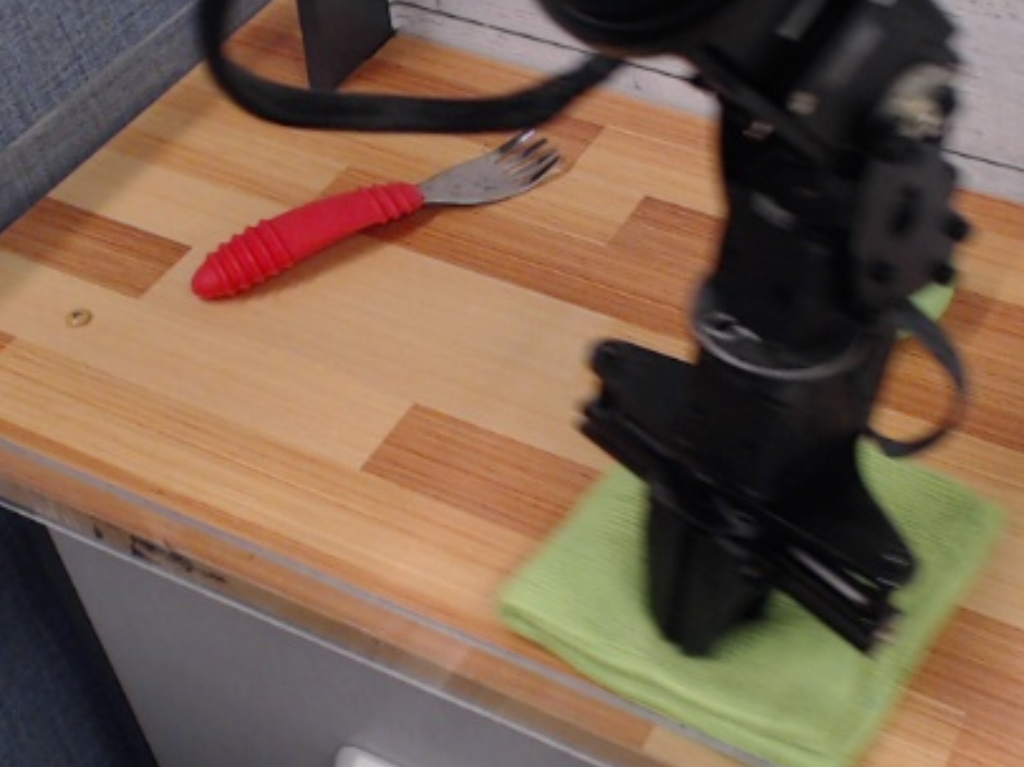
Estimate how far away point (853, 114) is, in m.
0.27
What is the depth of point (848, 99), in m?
0.27
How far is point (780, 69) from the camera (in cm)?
26.4
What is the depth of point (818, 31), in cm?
26.2
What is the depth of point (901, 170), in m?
0.30
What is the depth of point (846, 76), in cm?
26.4
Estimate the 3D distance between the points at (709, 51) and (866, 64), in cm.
3.4
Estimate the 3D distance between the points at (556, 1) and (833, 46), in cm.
5.2
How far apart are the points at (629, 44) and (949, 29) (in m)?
0.08
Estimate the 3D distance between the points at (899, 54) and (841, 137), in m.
0.02
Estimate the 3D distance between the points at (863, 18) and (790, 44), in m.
0.01
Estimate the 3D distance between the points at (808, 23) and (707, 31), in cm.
3.9
